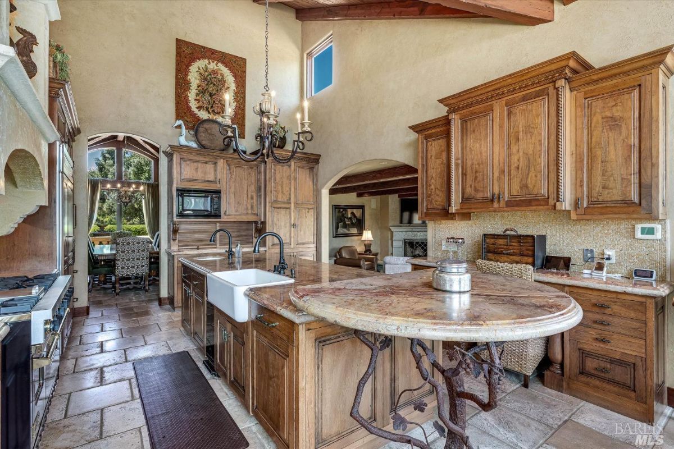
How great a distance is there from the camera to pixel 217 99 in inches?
211

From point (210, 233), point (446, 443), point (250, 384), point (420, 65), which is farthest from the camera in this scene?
point (210, 233)

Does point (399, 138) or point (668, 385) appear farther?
point (399, 138)

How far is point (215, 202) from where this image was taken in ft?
16.3

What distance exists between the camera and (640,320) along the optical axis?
2014 millimetres

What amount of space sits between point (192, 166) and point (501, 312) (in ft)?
15.5

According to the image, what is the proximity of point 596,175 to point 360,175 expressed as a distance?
16.4ft

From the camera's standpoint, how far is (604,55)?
2512 millimetres

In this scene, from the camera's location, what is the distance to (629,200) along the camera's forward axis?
2.12m

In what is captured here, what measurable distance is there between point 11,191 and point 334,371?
2479mm

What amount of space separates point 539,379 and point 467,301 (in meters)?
2.02

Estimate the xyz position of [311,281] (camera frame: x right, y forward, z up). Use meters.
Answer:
(-0.17, 2.10, -0.37)

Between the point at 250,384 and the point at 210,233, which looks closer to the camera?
the point at 250,384

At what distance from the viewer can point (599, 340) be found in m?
2.18

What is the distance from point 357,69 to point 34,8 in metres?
3.73

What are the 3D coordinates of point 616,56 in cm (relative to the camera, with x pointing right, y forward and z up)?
(214, 245, 129)

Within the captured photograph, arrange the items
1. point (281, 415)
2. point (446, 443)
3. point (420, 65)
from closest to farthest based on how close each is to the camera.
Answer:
point (446, 443) → point (281, 415) → point (420, 65)

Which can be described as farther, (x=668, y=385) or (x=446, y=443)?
(x=668, y=385)

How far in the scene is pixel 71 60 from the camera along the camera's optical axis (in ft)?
14.2

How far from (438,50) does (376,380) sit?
11.9 ft

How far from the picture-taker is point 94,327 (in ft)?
13.0

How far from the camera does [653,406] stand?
1.99 metres

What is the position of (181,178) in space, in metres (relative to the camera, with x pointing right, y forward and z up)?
(-2.27, 4.68, 0.68)
